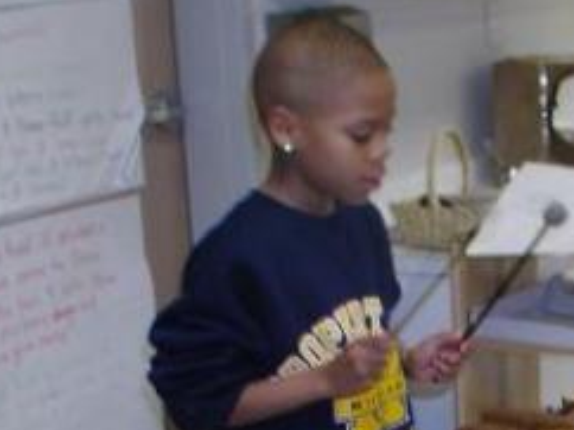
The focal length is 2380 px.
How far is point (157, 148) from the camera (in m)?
4.139
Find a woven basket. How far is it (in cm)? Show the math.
Pixel: (437, 207)
Edge pixels: (428, 248), (458, 131)
Size in the image = sqrt((458 - 428)^2 + (248 - 131)^2) = 121 px
Physical size ≈ 20.1 cm
Depth = focal length * physical size / size in the image = 2380 * 20.1 / 121 = 395.4 cm
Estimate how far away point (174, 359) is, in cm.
265.0
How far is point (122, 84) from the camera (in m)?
3.943
